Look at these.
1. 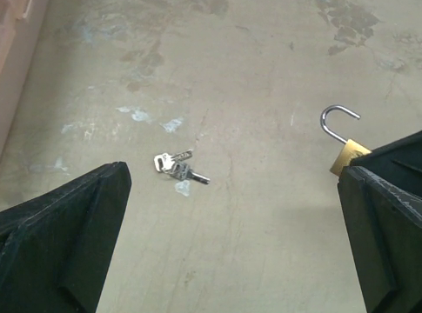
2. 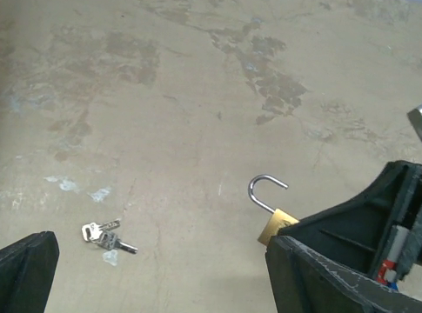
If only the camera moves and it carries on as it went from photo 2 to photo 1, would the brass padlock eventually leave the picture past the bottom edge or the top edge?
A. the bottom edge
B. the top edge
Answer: B
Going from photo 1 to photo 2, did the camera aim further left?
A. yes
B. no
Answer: B
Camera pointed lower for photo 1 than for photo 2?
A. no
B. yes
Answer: B
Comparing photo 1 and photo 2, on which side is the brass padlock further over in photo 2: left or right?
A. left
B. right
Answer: A
